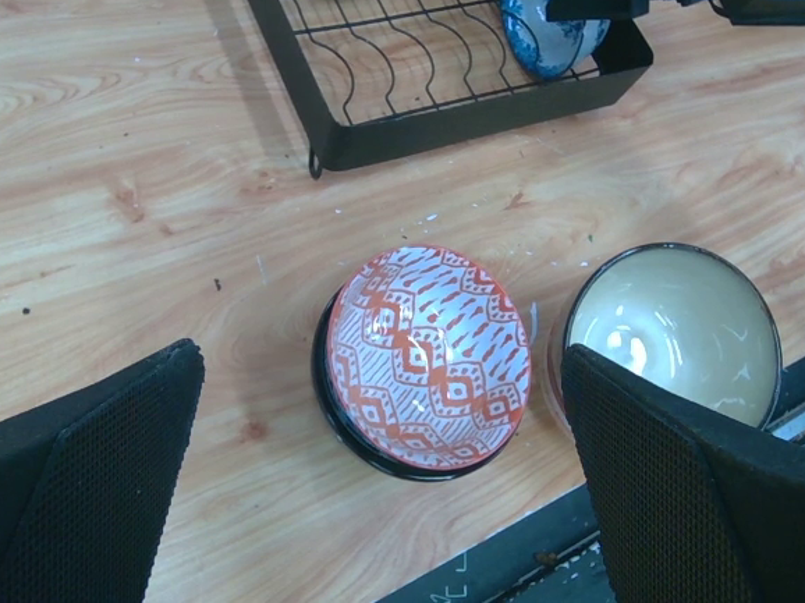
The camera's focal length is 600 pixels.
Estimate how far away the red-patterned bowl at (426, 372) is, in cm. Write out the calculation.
Physical size ≈ 12.2 cm
Edge pixels: (419, 478), (435, 246)
Size in the image = √((435 − 419)² + (478 − 246)²) = 233 px
Depth = focal length × physical size / size in the image = 600 × 12.2 / 233 = 31.4 cm
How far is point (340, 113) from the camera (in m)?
0.461
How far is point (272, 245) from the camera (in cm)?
40.5
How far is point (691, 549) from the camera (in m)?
0.086
